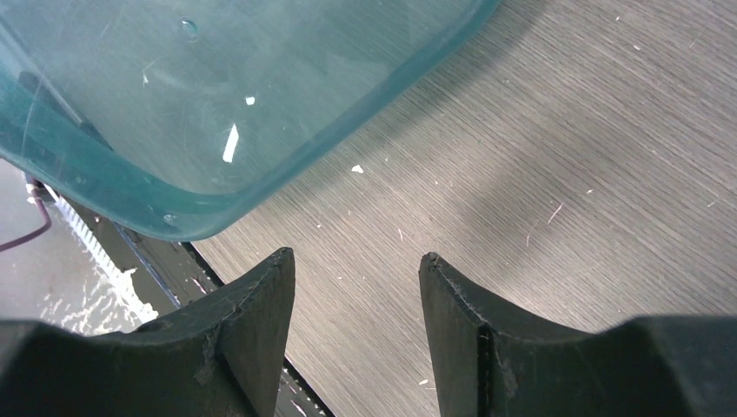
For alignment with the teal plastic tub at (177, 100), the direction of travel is left.
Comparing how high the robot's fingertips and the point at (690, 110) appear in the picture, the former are lower.
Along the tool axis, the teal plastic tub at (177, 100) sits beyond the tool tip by 25 centimetres.
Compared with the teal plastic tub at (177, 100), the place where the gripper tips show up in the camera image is lower.
